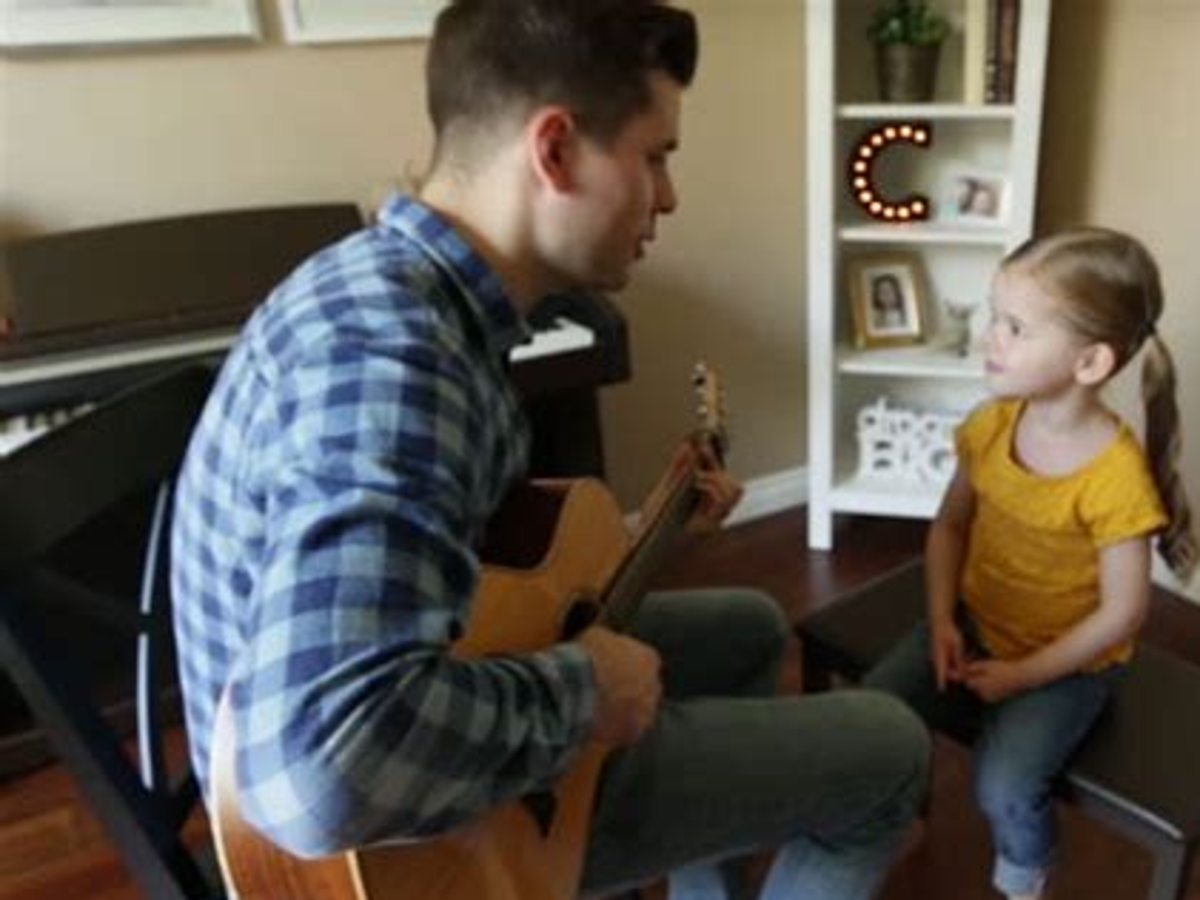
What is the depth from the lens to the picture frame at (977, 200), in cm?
237.7
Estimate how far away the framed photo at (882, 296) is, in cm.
249.6
